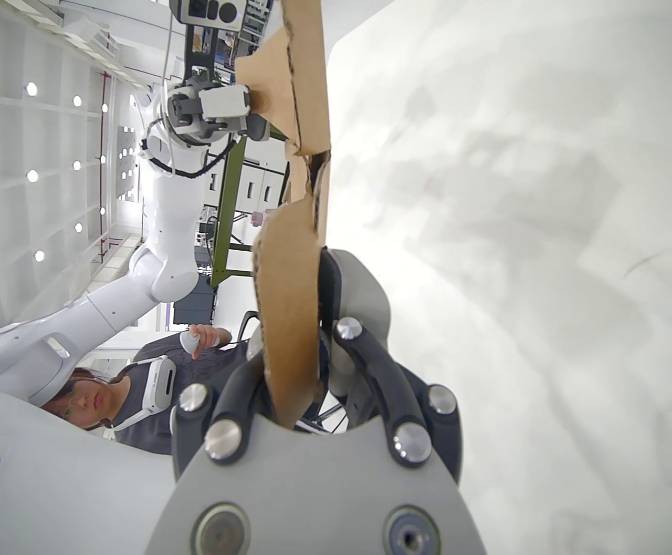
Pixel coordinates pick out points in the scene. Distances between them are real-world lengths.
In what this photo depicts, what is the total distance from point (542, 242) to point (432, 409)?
20.4 cm

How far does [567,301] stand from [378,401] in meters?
0.20

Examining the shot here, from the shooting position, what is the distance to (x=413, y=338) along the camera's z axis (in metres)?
0.31

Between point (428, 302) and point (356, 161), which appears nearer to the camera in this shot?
point (428, 302)

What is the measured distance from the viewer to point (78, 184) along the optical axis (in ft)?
15.68

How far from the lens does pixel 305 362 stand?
0.09 metres

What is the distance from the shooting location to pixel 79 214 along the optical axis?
16.162ft

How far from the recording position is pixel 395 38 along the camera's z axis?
37.5cm

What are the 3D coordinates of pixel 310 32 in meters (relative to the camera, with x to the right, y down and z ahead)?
(-0.007, -0.078, 0.080)

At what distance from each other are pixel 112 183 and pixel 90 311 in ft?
23.60

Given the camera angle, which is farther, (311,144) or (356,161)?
(356,161)

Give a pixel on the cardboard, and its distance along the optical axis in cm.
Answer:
(289, 294), 7.8 cm

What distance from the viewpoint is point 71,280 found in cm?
468.8

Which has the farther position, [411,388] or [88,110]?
[88,110]

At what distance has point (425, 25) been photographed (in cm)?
32.1

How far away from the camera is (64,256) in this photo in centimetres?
462.2

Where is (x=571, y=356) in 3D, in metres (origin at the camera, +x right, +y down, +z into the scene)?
(0.180, 0.070, 0.171)

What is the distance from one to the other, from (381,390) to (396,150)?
1.200ft
